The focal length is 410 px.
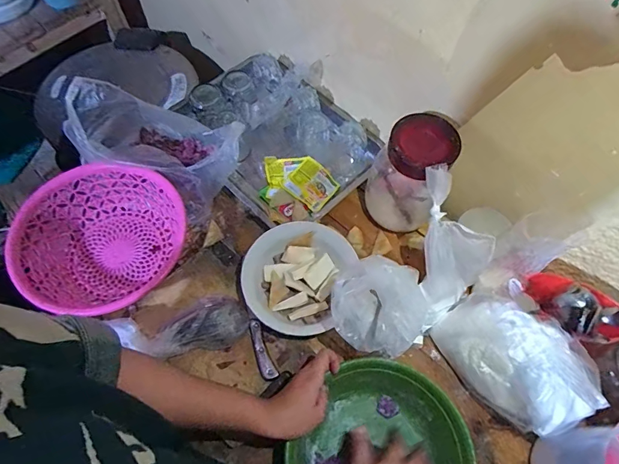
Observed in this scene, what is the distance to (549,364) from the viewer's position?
51.3cm

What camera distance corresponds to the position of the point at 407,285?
1.797 ft

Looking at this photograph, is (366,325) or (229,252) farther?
(229,252)

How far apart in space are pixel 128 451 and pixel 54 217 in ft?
1.80

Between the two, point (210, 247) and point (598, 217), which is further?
point (210, 247)

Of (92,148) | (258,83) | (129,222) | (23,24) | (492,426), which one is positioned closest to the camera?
(492,426)

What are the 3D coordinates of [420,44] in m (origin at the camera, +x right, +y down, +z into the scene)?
(0.166, -0.281, 0.608)

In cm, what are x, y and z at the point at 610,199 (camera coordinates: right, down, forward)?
(39.6, -4.3, 53.4)

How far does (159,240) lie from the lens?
2.405ft

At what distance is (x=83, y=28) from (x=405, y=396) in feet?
4.09

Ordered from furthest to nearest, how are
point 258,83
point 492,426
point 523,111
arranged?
point 258,83 > point 492,426 > point 523,111

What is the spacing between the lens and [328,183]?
776 millimetres

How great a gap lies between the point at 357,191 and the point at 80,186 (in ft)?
1.61

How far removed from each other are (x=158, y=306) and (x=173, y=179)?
214 millimetres

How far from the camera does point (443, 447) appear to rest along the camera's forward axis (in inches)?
22.75

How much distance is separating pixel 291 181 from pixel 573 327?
503mm

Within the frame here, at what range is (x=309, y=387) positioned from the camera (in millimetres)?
523

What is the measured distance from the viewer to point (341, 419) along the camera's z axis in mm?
613

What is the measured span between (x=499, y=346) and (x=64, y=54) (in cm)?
127.3

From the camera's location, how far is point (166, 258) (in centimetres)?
71.8

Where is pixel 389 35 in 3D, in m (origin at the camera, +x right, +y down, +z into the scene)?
(0.125, -0.306, 0.634)

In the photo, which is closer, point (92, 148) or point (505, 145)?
point (505, 145)

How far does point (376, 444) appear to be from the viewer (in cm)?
59.3
